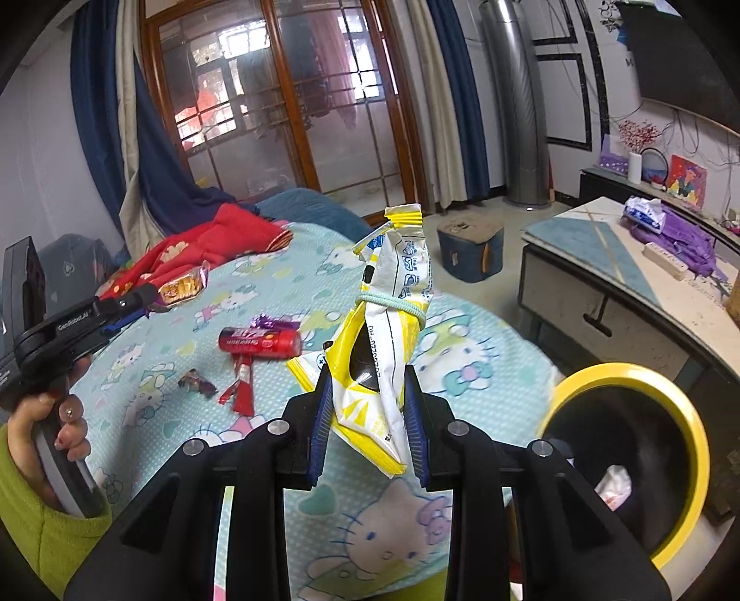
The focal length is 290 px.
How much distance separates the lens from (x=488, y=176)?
1952 millimetres

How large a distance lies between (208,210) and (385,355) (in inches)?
61.75

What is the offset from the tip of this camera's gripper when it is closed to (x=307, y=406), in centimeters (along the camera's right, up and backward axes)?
(-2.1, 0.2, 4.0)

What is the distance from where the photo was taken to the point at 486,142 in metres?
1.874

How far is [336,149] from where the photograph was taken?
1769mm

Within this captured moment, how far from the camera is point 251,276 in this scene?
506mm

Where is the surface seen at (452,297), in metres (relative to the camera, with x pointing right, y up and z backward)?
(0.102, 0.007, -0.334)

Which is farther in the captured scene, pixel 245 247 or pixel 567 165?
pixel 567 165

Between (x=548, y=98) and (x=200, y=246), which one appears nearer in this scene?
(x=200, y=246)

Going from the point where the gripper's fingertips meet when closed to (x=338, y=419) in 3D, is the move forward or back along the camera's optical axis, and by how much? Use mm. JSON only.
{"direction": "back", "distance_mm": 22}

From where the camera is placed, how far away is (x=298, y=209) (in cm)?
114.1

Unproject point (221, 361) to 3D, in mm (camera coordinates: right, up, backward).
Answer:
(-183, -73, -318)

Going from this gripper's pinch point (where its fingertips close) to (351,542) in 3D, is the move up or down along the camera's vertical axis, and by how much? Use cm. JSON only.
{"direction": "down", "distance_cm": 12.5}

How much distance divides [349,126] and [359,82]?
14.07 inches

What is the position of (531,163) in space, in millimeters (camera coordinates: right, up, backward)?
(1261, 1076, -1723)

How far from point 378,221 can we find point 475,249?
1.059 metres

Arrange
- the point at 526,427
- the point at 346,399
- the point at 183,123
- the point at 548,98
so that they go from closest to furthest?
the point at 346,399 < the point at 526,427 < the point at 183,123 < the point at 548,98

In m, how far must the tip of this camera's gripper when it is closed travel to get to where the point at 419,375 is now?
0.127

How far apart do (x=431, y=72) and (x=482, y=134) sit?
1.985 ft

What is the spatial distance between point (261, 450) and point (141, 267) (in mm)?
778

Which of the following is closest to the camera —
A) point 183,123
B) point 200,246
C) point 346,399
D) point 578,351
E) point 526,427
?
point 346,399

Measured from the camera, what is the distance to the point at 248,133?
57.60 inches

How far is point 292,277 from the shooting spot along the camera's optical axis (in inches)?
18.16

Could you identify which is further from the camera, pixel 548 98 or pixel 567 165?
pixel 567 165

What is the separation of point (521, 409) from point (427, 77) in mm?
2064

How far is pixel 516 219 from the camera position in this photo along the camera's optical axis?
1789mm

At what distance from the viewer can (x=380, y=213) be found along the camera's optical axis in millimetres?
2121
